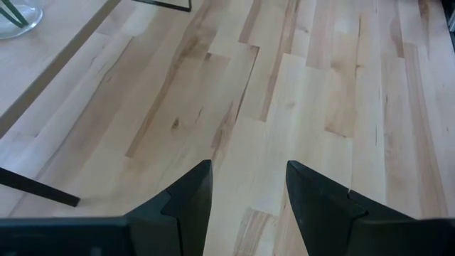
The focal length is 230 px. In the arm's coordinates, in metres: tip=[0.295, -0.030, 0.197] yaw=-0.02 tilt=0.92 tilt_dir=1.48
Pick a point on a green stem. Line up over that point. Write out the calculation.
Green stem: at (16, 22)
Where the gripper would land: (223, 233)
Error right in the picture ≈ -0.205 m
Error up in the picture ≈ 0.154 m
Picture right, in the arm's axes = (cos(yaw), sin(yaw)) = (cos(-0.02), sin(-0.02)) = (1.000, -0.020)
Picture up, in the arm's axes = (-sin(yaw), cos(yaw)) = (0.020, 1.000)
Move = error right × picture right + error up × picture up = -0.205 × (1.000, -0.020) + 0.154 × (0.020, 1.000) = (-0.202, 0.158) m
Target = tip + move = (0.295, -0.030) + (-0.202, 0.158) = (0.093, 0.128) m
Length of the move = √((-0.202)² + 0.158²) = 0.256 m
Already lined up (within 0.02 m)? 0.256 ≥ 0.02, so no
